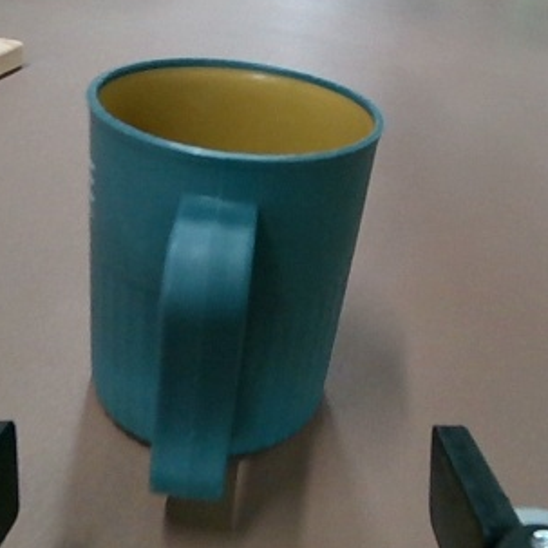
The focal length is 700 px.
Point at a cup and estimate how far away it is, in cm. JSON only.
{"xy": [232, 165], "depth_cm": 15.8}
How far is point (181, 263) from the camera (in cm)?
14.7
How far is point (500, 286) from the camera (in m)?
0.305
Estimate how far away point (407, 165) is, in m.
0.424
